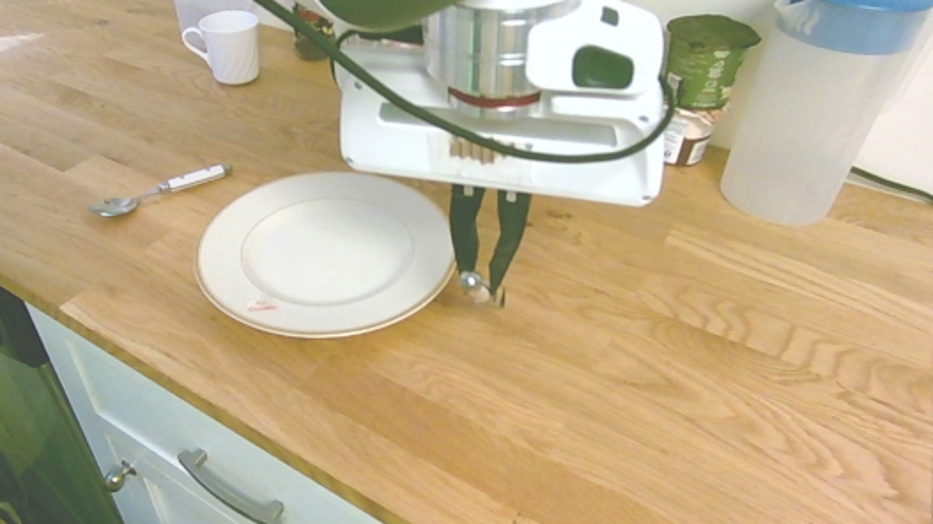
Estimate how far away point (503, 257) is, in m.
0.471
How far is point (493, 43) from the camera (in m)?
0.349
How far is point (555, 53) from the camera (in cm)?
34.9
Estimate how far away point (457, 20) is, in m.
0.350
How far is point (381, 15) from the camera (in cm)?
28.3
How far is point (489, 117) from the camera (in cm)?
40.7
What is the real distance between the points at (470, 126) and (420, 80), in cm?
4.0
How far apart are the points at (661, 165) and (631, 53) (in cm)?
7.0
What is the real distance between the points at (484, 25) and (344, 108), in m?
0.118
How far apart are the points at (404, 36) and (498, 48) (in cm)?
7.5
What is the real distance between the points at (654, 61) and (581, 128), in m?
0.057
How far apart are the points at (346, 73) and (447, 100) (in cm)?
7.0
